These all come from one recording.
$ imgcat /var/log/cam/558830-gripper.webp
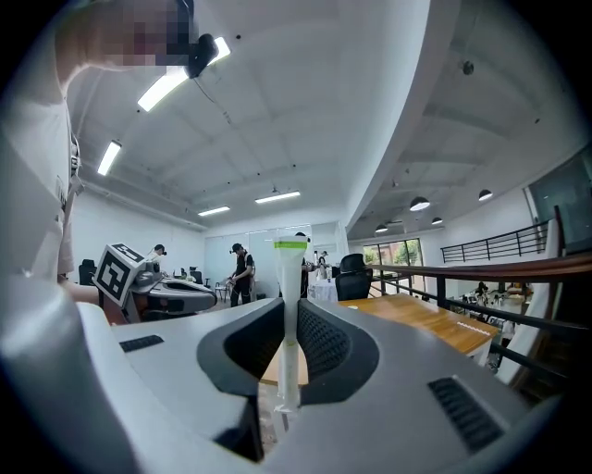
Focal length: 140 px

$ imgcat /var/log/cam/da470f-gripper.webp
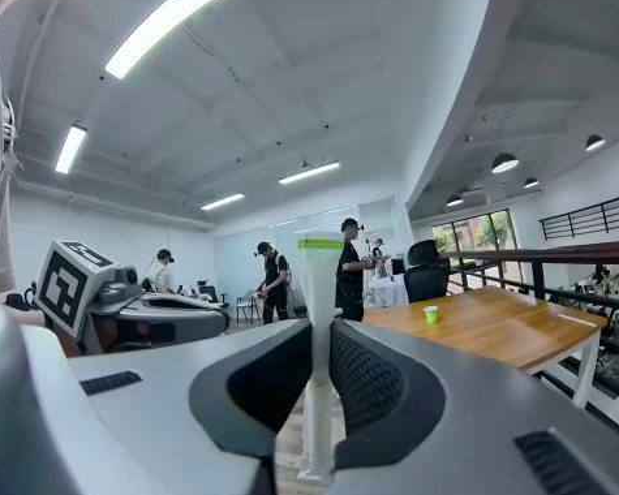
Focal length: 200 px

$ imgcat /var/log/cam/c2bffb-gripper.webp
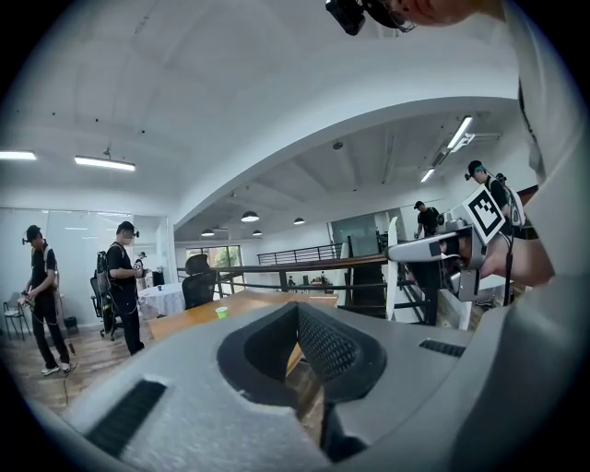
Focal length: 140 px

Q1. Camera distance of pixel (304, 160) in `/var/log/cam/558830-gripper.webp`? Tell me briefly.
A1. It's roughly 11.4 feet from the lens.

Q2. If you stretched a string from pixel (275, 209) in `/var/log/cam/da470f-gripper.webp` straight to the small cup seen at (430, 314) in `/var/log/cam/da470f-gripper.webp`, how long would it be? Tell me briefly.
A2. Around 15.5 feet, point to point.

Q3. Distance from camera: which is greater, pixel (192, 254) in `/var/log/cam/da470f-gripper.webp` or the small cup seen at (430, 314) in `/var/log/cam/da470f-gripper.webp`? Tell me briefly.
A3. Pixel (192, 254) in `/var/log/cam/da470f-gripper.webp` is further.

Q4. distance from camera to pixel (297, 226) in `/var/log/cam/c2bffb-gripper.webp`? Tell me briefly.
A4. It's about 26.9 feet away.

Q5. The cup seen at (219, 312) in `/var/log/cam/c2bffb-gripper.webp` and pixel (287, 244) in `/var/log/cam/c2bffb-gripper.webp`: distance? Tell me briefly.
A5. Close to 25.5 feet.

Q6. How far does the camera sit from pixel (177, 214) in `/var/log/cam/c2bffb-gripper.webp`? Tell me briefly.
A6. 9.8 feet from the camera.

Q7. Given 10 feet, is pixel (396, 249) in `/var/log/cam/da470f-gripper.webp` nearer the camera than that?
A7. No.

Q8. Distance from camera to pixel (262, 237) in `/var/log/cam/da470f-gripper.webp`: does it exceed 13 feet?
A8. Yes.

